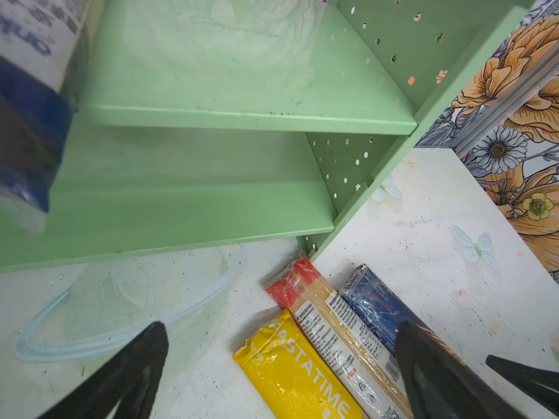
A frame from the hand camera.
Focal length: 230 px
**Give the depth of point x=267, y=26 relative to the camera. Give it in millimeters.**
Around 194 mm.

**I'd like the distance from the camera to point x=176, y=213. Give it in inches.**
Around 10.0 in.

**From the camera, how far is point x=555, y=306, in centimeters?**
Around 48.3 cm.

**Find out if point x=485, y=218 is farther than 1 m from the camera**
No.

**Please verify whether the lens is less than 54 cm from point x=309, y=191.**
Yes.

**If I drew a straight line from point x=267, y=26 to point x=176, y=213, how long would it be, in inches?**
Around 7.4 in.

